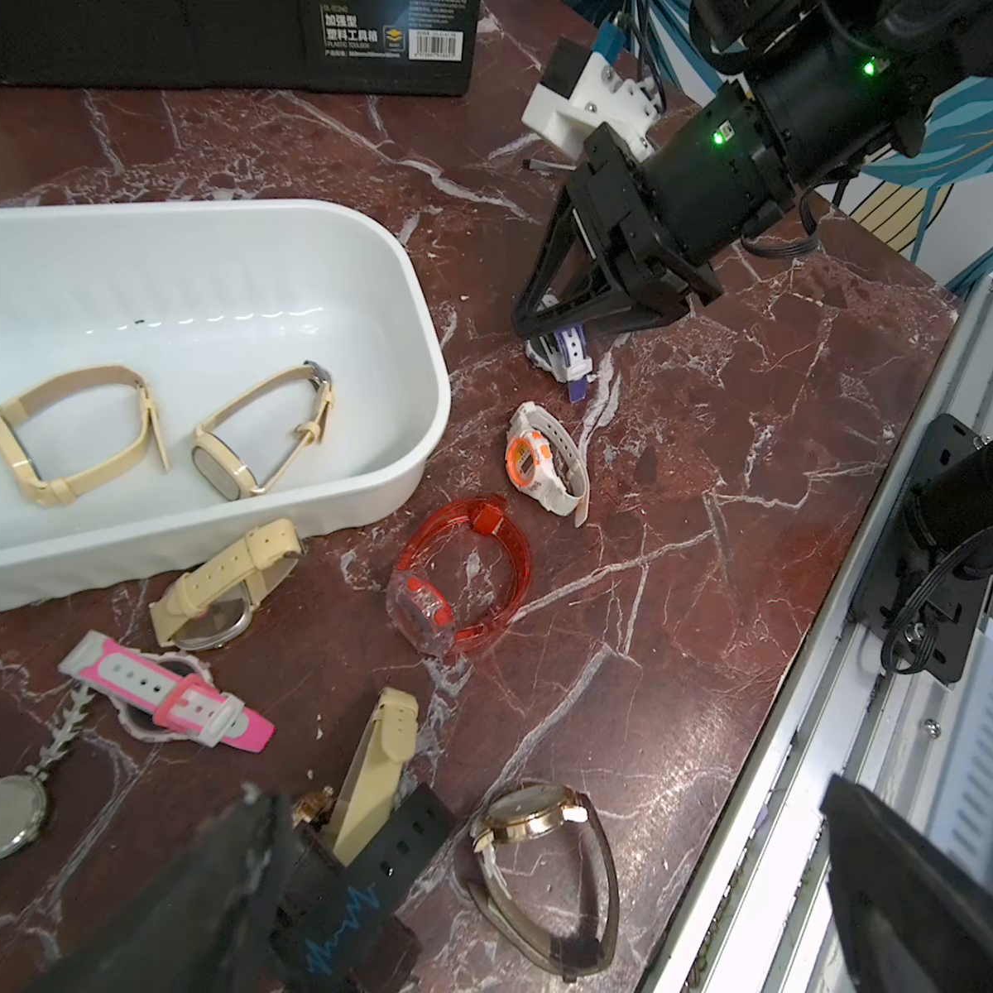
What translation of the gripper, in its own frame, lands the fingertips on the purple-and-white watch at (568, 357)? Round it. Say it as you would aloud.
Right by zero inches, up by zero inches, forward by eleven inches.
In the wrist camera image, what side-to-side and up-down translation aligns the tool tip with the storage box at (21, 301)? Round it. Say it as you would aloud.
Left by eleven inches, up by two inches.
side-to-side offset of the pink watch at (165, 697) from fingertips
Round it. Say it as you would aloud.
Left by six inches.
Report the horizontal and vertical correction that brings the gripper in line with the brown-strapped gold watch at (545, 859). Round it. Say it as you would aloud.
Left by zero inches, down by six inches.
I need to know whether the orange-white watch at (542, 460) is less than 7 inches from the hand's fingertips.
No.
